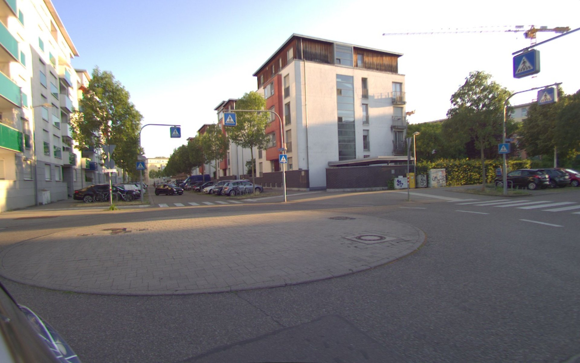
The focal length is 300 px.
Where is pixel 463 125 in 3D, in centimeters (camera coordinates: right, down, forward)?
(1194, -354, 2016)

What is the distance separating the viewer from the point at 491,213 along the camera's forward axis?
11.2 meters

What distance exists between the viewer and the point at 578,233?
7.04 m

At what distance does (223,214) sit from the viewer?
1350cm

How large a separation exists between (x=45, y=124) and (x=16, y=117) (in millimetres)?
6215

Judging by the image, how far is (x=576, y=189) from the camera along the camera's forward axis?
20.4 m

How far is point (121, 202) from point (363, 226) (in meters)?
21.0

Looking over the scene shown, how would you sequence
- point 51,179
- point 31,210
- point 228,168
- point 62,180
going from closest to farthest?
point 31,210 < point 51,179 < point 62,180 < point 228,168

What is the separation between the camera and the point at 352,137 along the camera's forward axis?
106ft

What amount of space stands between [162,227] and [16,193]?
16.2m

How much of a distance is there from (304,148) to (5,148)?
71.2 ft

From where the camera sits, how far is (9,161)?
18999 mm

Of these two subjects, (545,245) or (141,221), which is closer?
(545,245)

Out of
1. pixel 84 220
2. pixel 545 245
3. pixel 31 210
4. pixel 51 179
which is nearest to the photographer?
pixel 545 245

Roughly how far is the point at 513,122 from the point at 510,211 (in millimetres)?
10963

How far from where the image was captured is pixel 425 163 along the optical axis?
31312 millimetres

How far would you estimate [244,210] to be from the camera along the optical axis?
14.7 m

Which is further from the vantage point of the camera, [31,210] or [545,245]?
[31,210]

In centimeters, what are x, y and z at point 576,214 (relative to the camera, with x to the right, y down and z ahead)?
(998, 113, 1034)

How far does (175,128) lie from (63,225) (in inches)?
558

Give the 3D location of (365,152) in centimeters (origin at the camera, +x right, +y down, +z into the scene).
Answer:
(877, -302, 3285)

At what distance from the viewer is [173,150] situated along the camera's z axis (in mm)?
70884

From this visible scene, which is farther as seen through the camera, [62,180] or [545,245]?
[62,180]
